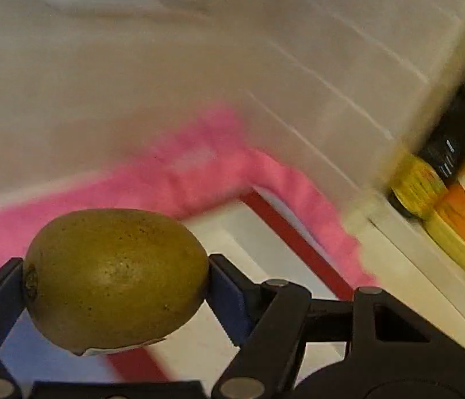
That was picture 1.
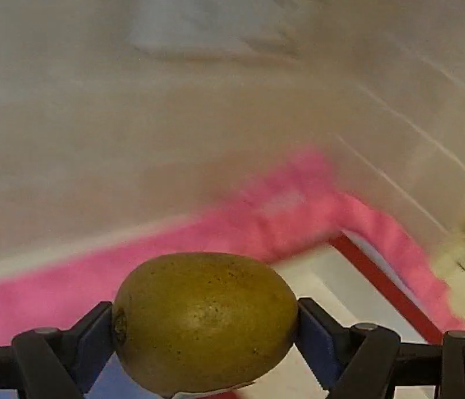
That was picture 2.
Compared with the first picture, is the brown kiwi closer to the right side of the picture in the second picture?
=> yes
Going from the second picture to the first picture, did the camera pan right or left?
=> right
